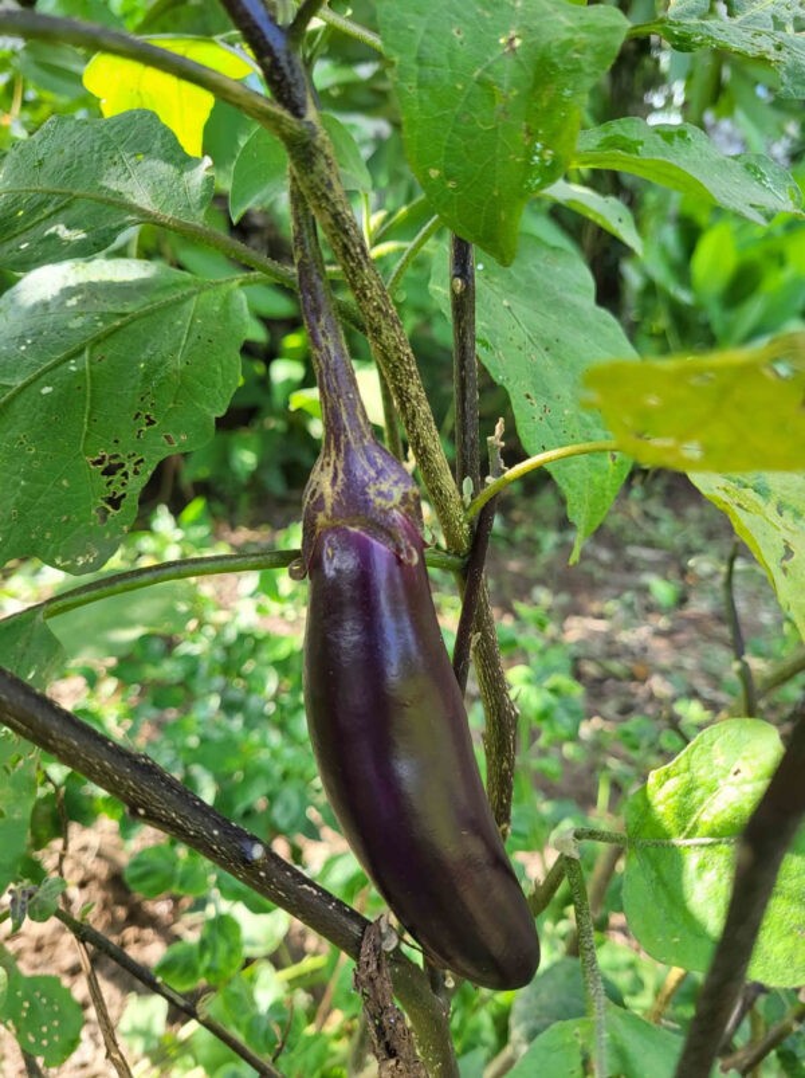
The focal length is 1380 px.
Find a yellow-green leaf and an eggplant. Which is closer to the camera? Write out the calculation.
Yellow-green leaf: pixel (164, 86), depth ≈ 51.2 cm
Eggplant: pixel (396, 686), depth ≈ 38.6 cm
Depths: 38.6 < 51.2
Closer to the camera: eggplant
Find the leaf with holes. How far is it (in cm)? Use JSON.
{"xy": [549, 365], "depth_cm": 50.3}
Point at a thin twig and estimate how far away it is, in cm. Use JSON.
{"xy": [466, 360], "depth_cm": 46.0}
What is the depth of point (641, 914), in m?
0.471
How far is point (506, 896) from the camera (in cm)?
41.9
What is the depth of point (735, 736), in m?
0.477
